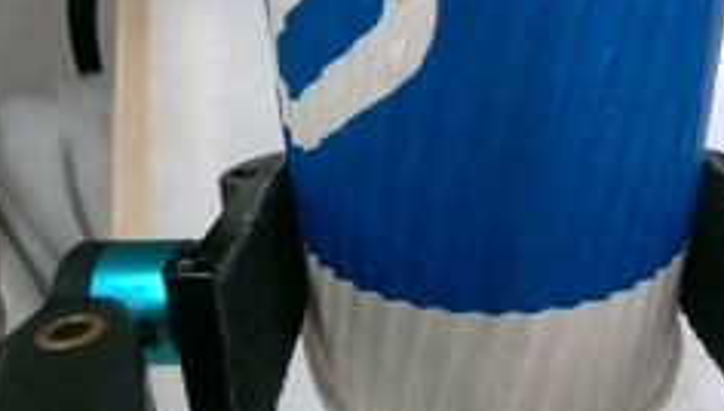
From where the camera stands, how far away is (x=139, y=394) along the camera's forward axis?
66 mm

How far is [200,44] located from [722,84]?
0.20m

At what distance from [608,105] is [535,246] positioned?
1.8cm

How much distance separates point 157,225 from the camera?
0.23m

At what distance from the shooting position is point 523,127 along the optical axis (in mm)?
73

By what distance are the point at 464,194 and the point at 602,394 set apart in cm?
3.5

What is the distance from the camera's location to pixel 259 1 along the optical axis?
27.6 centimetres

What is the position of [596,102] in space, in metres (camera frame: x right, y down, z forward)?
(0.026, -0.011, 0.072)

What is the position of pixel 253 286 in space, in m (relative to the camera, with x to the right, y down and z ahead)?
(-0.013, 0.010, 0.086)

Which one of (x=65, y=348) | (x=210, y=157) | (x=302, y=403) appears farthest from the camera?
(x=210, y=157)

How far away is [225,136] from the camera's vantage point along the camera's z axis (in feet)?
0.81

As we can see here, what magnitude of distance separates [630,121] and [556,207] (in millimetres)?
13

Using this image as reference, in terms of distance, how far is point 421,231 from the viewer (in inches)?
3.17

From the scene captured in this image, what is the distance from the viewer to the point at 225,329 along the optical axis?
0.258 feet

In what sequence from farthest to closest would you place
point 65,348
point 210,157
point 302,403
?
1. point 210,157
2. point 302,403
3. point 65,348

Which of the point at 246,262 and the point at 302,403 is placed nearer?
the point at 246,262

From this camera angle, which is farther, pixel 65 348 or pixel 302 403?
pixel 302 403

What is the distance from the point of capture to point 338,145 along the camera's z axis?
0.08m

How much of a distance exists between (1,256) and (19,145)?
0.194 ft

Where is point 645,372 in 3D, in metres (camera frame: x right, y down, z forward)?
(0.040, 0.024, 0.090)

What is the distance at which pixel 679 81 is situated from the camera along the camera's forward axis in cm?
7.5

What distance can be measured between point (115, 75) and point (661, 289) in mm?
228

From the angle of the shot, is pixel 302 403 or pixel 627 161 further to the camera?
pixel 302 403
